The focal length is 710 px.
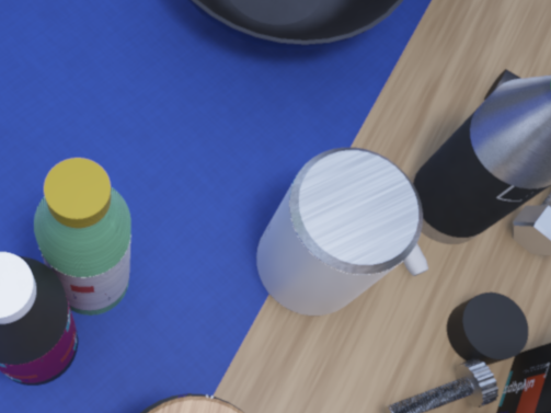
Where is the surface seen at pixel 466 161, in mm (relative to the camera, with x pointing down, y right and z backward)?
(-26, 111, -437)

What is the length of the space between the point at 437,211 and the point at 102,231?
241 mm

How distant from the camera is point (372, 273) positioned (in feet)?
1.26

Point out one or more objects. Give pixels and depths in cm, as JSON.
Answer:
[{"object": "bolt", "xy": [466, 387], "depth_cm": 46.2}, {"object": "bottle", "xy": [84, 236], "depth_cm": 33.3}]

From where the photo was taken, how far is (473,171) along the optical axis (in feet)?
1.42

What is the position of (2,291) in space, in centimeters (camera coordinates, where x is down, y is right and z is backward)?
(3.8, -12.0, -30.4)

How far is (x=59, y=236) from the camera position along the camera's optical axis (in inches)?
13.16

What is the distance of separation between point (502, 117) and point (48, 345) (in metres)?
0.27

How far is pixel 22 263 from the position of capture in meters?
0.31

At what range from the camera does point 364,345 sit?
47.9cm

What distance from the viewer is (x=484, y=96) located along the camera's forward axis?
0.57m

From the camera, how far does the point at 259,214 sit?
0.50 meters

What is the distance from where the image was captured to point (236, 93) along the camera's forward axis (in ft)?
1.74
